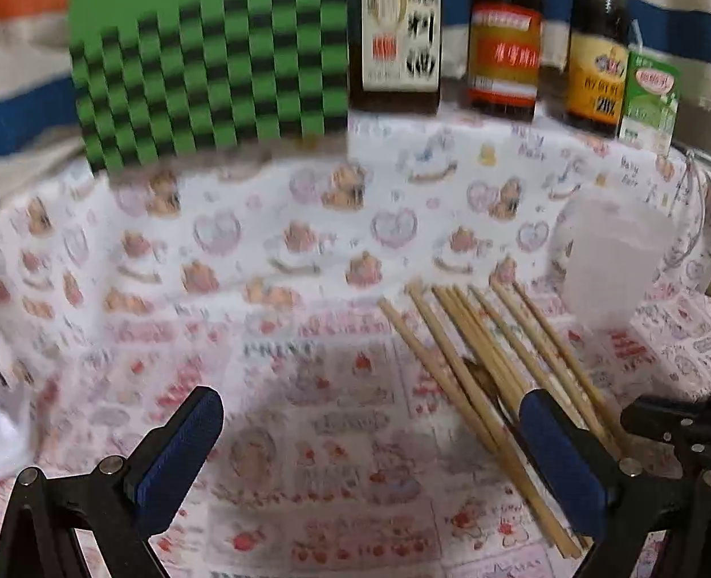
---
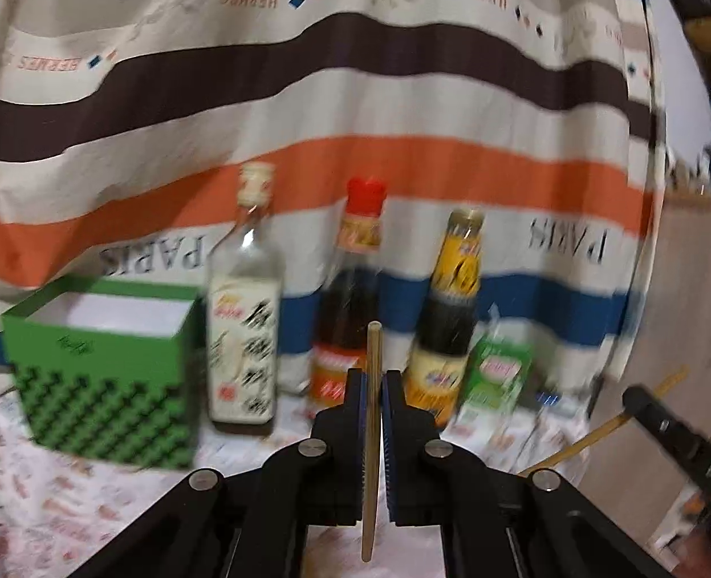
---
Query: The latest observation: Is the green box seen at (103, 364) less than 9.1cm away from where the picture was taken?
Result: Nope
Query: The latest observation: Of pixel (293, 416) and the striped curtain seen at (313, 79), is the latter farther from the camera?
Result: Nope
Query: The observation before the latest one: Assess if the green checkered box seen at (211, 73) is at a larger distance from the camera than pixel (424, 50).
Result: Nope
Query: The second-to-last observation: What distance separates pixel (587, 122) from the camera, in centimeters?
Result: It's roughly 25.1cm from the lens.
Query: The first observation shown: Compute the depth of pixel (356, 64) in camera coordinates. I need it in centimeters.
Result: Depth: 22.0cm.
